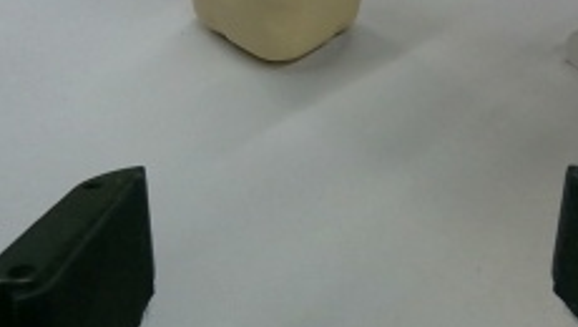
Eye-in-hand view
Q: Say the depth of pixel <197, 194>. [centimeters] Reply in plain English.
A: Around 24.5 centimeters.
Q: distance from pixel <425, 220> to pixel <270, 288> in centimeters? Reply in plain English.
A: About 7.8 centimeters.
Q: Need to know the nearer one: pixel <219, 184> or pixel <270, 288>. Reply in plain English.
A: Pixel <270, 288> sits closer.
Q: Where along the depth axis is pixel <267, 134>, counting from the camera in centimeters? Reply in plain English.
A: 27.4 centimeters, roughly.
